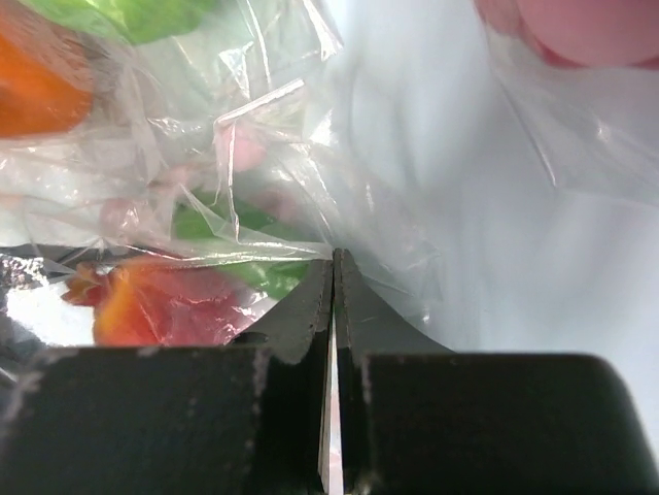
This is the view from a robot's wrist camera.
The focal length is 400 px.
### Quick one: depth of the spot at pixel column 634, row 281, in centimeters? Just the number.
11.5

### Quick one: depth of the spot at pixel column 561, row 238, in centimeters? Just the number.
12.3

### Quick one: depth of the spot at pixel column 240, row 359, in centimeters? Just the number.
3.3

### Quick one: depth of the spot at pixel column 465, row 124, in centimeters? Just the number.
12.8

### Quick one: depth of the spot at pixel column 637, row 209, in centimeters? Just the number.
11.1

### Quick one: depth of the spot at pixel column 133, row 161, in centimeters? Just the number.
19.3

